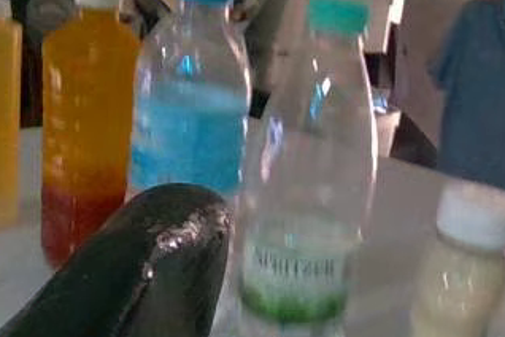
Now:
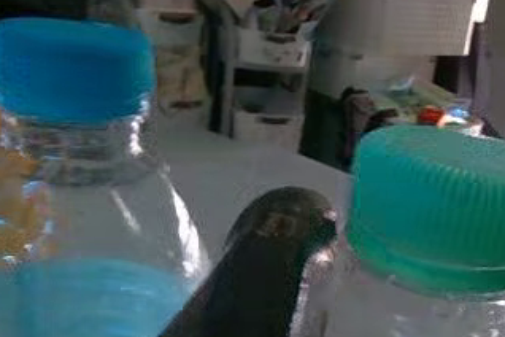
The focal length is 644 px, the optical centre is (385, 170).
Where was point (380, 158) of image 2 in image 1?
[338, 4]
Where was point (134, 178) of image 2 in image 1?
[229, 39]
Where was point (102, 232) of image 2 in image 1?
[219, 59]
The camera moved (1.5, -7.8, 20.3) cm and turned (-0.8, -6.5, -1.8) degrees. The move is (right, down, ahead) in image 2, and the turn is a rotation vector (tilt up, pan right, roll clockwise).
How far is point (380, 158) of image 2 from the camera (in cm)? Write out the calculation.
Same point in image 1: (338, 4)
Lens distortion: small
Without the rotation = (338, 4) rotated by (0.8, 6.5, 1.8) degrees = (416, -6)
Disparity in y = -6 − 158 = -164 px
Pixels from centre = -6 − 170 = -176 px
Depth = (focal length × move down − pixels from centre × move ahead) ÷ disparity = (644 × (-7.8) − (-176) × 20.3) ÷ (-164) = (-5023.2 − (-3572.8)) ÷ (-164) = -1450.4 ÷ (-164) = 8.8 cm
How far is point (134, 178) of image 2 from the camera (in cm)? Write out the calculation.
Same point in image 1: (229, 39)
Lens distortion: small
Without the rotation = (229, 39) rotated by (0.8, 6.5, 1.8) degrees = (308, 29)
Disparity in x = 308 − 134 = 174 px
Pixels from centre = 308 − 385 = -77 px
Depth = (focal length × move right − pixels from centre × move ahead) ÷ disparity = (644 × 1.5 − (-77) × 20.3) ÷ 174 = (966 − (-1563.1)) ÷ 174 = 2529.1 ÷ 174 = 14.5 cm
